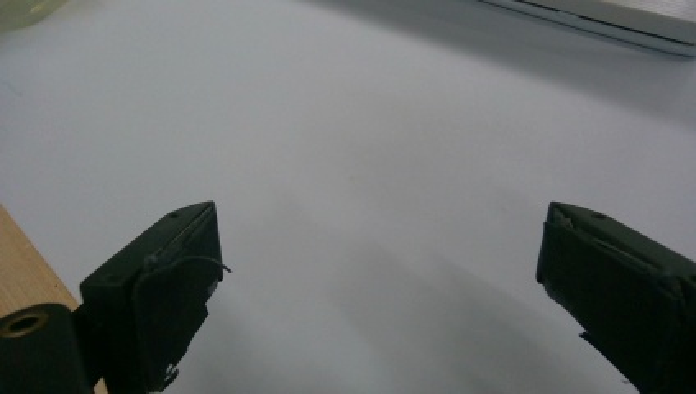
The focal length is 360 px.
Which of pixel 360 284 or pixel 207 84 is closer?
pixel 360 284

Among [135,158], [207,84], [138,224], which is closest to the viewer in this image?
[138,224]

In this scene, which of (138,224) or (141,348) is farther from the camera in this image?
(138,224)

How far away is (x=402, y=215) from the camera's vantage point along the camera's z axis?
0.480 ft

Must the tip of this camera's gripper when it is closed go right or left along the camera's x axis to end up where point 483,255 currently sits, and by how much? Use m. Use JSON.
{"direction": "right", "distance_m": 0.042}

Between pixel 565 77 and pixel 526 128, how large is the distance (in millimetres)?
38

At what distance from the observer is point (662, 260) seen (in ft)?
0.206

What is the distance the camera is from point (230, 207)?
0.160 m

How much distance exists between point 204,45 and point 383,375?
0.704 feet

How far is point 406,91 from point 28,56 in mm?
261

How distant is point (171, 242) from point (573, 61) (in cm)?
19.4

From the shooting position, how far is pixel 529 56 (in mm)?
180

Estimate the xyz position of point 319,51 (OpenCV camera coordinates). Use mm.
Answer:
(-16, -83, 205)

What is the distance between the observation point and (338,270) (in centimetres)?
13.8

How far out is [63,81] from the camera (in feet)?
0.745

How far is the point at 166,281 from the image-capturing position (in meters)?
0.068

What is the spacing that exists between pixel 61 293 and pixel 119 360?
0.130 metres

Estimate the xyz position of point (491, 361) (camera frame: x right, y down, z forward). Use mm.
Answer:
(47, 54, 115)

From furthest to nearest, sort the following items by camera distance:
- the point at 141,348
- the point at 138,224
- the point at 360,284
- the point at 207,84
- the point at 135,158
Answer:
the point at 207,84 → the point at 135,158 → the point at 138,224 → the point at 360,284 → the point at 141,348

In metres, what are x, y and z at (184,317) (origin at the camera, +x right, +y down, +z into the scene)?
(-0.034, 0.025, 0.074)

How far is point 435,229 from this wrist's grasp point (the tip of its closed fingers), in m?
0.040

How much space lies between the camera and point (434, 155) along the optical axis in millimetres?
159

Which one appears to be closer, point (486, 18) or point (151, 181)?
point (151, 181)

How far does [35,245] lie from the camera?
0.165 metres

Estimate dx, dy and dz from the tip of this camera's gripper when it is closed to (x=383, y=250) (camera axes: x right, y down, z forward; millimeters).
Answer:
(5, 14, 27)

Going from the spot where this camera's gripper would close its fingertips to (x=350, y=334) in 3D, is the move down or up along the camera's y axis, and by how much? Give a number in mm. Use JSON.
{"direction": "down", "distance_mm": 42}

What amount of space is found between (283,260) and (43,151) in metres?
0.161
